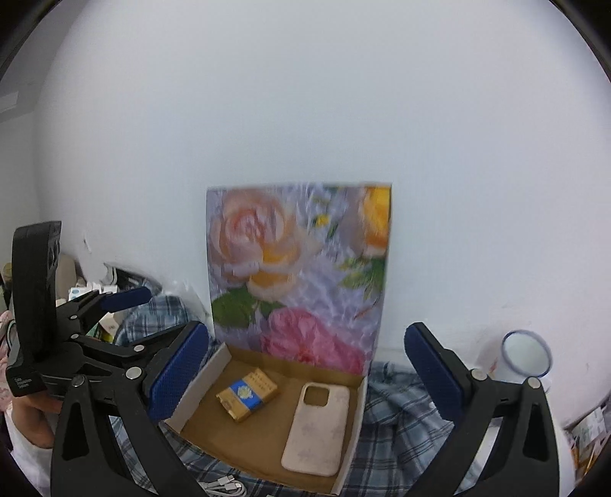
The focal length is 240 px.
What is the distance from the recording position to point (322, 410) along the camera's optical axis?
0.898 ft

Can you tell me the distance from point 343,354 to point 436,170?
291 millimetres

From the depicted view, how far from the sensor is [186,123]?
34.0cm

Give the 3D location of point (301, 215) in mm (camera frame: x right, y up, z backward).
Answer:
(-5, 53, -312)

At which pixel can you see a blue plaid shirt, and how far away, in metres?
(397,401), 0.256 metres

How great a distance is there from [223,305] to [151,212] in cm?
28.5

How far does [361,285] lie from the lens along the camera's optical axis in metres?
0.30

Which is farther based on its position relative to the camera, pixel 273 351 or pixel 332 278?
pixel 273 351

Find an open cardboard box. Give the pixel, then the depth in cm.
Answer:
[198, 386], 28.9 cm

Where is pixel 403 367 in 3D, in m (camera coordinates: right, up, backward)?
(0.154, -0.175, -0.316)

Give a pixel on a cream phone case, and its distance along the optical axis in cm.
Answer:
(317, 427), 24.9 cm

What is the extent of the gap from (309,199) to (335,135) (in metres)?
0.10

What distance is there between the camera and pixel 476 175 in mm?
242

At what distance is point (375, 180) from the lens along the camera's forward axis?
29.1 centimetres

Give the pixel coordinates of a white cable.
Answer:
[225,487]

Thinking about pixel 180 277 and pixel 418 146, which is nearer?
pixel 418 146

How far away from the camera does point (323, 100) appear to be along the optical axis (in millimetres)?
268

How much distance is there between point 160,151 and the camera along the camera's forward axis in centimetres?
38.1

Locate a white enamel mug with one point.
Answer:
(525, 358)

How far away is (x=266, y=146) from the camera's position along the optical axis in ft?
1.04

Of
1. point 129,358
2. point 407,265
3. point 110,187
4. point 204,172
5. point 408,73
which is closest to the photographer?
point 129,358

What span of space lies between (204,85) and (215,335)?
1.531 feet
